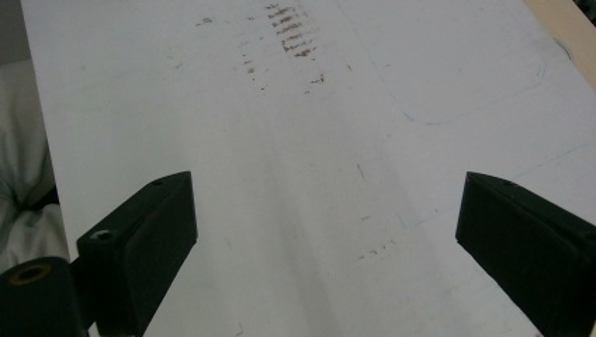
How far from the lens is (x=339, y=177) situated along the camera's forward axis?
263 mm

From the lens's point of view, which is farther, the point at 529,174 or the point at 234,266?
the point at 529,174

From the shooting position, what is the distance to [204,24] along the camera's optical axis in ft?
0.997

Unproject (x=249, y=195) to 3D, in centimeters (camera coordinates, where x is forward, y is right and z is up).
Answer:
(25.2, -4.0, -2.3)

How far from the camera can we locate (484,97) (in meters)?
0.298

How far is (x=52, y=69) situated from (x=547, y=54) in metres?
0.492

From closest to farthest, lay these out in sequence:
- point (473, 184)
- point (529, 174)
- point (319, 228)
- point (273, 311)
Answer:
point (473, 184), point (273, 311), point (319, 228), point (529, 174)

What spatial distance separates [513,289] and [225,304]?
0.645ft

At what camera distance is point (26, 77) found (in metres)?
0.408

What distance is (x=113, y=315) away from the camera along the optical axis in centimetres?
6.4

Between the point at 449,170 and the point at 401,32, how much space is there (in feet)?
0.501

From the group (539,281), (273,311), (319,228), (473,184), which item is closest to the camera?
(539,281)

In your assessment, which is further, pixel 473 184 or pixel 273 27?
pixel 273 27

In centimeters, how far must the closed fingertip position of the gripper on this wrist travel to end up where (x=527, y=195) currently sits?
6.1

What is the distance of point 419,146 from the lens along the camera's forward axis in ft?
0.908

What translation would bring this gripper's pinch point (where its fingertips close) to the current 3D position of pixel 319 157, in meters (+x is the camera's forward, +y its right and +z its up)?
(0.154, 0.011, 0.015)

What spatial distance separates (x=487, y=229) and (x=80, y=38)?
36.0 cm

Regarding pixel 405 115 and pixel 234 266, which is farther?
pixel 405 115

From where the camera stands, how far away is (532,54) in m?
0.320

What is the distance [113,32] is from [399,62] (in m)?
0.283

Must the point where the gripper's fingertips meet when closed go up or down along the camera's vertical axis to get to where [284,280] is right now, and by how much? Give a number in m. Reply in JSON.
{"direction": "down", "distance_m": 0.079}

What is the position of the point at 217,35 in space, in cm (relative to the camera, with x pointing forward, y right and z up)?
(30.0, -7.9, 13.1)

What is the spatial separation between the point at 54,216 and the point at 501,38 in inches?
22.15

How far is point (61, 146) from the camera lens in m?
0.255

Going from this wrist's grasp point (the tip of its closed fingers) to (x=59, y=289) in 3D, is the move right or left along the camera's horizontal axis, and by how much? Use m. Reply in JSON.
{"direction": "left", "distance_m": 0.051}

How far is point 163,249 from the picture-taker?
3.03 inches

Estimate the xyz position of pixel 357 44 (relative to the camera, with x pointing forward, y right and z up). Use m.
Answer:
(0.308, 0.061, 0.126)
